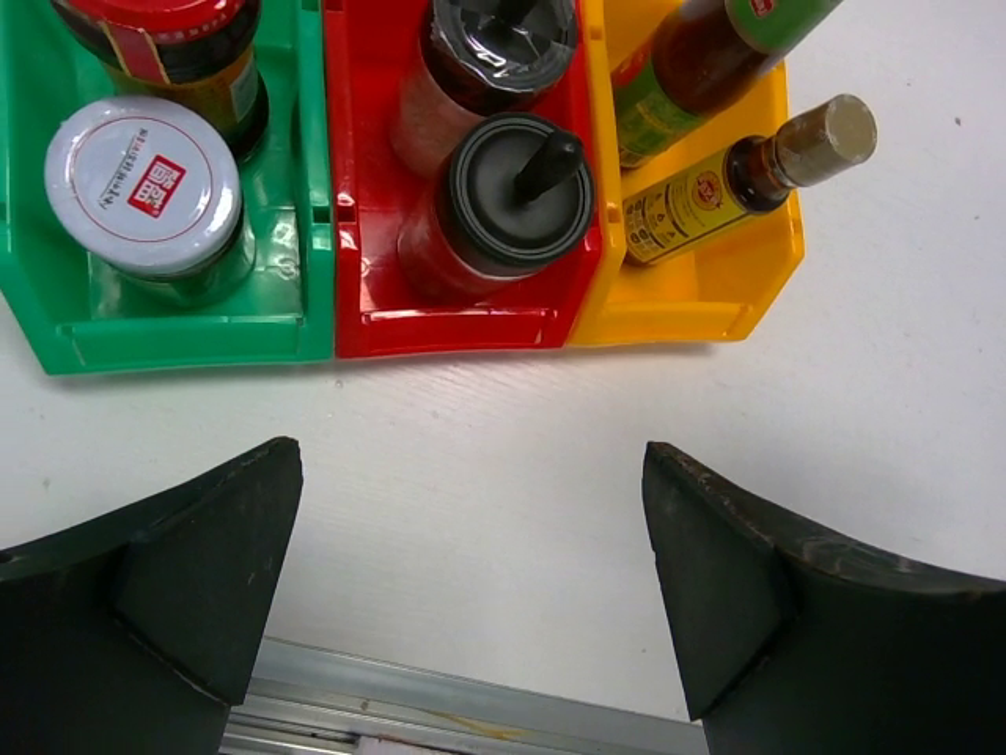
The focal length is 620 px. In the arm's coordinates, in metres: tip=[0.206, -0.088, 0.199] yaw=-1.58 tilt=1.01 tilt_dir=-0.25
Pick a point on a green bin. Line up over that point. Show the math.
Green bin: pixel (173, 323)
Going straight down, the gripper lands at: (355, 443)
Error right in the image ~ -0.084 m
Error up in the image ~ 0.051 m
Image right, in the arm's axes = (cos(yaw), sin(yaw)) = (cos(-1.58), sin(-1.58)) = (-0.009, -1.000)
Image up, in the arm's axes = (-sin(yaw), cos(yaw)) = (1.000, -0.009)
Move = error right * image right + error up * image up = -0.084 * (-0.009, -1.000) + 0.051 * (1.000, -0.009) = (0.052, 0.084) m
Target = tip + move = (0.206, -0.088) + (0.052, 0.084) = (0.258, -0.004) m
Distance to move = sqrt(0.052**2 + 0.084**2) = 0.099 m
Lined up before moving (within 0.02 m)? 0.099 >= 0.02, so no
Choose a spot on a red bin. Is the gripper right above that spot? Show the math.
Red bin: pixel (456, 329)
Going straight down, the gripper lands at: (355, 443)
Error right in the image ~ 0.040 m
Error up in the image ~ 0.055 m
Image right, in the arm's axes = (cos(yaw), sin(yaw)) = (cos(-1.58), sin(-1.58)) = (-0.009, -1.000)
Image up, in the arm's axes = (-sin(yaw), cos(yaw)) = (1.000, -0.009)
Move = error right * image right + error up * image up = 0.040 * (-0.009, -1.000) + 0.055 * (1.000, -0.009) = (0.055, -0.040) m
Target = tip + move = (0.206, -0.088) + (0.055, -0.040) = (0.261, -0.128) m
Distance to move = sqrt(0.055**2 + (-0.040)**2) = 0.068 m
Lined up (within 0.02 m)? 0.068 >= 0.02, so no
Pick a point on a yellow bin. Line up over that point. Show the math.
Yellow bin: pixel (709, 277)
Going straight down, the gripper lands at: (355, 443)
Error right in the image ~ 0.208 m
Error up in the image ~ 0.101 m
Image right, in the arm's axes = (cos(yaw), sin(yaw)) = (cos(-1.58), sin(-1.58)) = (-0.009, -1.000)
Image up, in the arm's axes = (-sin(yaw), cos(yaw)) = (1.000, -0.009)
Move = error right * image right + error up * image up = 0.208 * (-0.009, -1.000) + 0.101 * (1.000, -0.009) = (0.099, -0.209) m
Target = tip + move = (0.206, -0.088) + (0.099, -0.209) = (0.305, -0.297) m
Distance to move = sqrt(0.099**2 + (-0.209)**2) = 0.231 m
Lined up before moving (within 0.02 m)? 0.231 >= 0.02, so no
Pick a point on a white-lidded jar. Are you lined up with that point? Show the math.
White-lidded jar: pixel (142, 180)
Going straight down, the gripper lands at: (355, 443)
Error right in the image ~ -0.090 m
Error up in the image ~ 0.092 m
Image right, in the arm's axes = (cos(yaw), sin(yaw)) = (cos(-1.58), sin(-1.58)) = (-0.009, -1.000)
Image up, in the arm's axes = (-sin(yaw), cos(yaw)) = (1.000, -0.009)
Move = error right * image right + error up * image up = -0.090 * (-0.009, -1.000) + 0.092 * (1.000, -0.009) = (0.093, 0.089) m
Target = tip + move = (0.206, -0.088) + (0.093, 0.089) = (0.299, 0.001) m
Distance to move = sqrt(0.093**2 + 0.089**2) = 0.129 m
Lined up (within 0.02 m)? 0.129 >= 0.02, so no
